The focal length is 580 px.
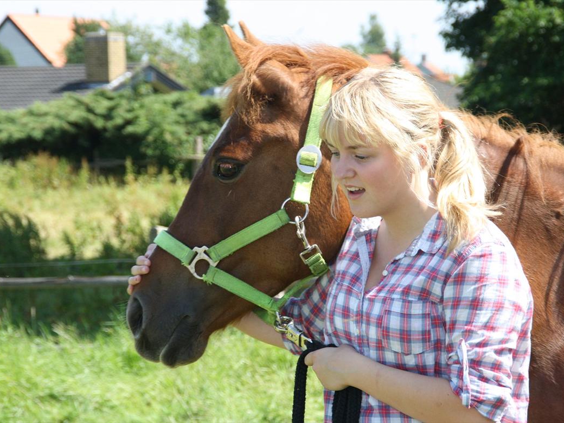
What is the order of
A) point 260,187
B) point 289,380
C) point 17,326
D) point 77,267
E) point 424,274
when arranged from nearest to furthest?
point 424,274, point 260,187, point 289,380, point 17,326, point 77,267

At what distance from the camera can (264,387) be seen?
13.2 feet

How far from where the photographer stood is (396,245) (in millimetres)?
1554

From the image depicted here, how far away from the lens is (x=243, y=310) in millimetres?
1978

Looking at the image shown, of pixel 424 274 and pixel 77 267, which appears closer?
pixel 424 274

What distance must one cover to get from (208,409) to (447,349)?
2640 mm

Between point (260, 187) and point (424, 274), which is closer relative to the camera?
point (424, 274)

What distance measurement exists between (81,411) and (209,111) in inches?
603

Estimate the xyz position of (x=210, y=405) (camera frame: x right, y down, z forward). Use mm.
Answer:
(-462, 1254, 3740)

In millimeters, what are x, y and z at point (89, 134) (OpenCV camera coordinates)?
(-5991, -2385, 17896)

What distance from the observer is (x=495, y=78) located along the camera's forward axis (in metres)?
8.42

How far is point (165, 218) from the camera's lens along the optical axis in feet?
22.1

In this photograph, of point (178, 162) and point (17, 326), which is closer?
point (17, 326)

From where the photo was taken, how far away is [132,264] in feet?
21.8

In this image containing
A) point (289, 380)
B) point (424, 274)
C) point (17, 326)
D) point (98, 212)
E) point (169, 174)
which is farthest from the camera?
point (169, 174)

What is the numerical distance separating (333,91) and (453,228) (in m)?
0.68

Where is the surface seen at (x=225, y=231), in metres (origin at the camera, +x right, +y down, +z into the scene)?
(-0.18, 0.07, 1.89)

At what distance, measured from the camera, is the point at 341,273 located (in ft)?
5.39

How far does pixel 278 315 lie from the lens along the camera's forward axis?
6.15 ft

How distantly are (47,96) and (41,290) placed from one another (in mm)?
20061

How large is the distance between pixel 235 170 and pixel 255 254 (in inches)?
11.0

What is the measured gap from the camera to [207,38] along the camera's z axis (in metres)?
40.9

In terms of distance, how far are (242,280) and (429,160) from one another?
29.6 inches
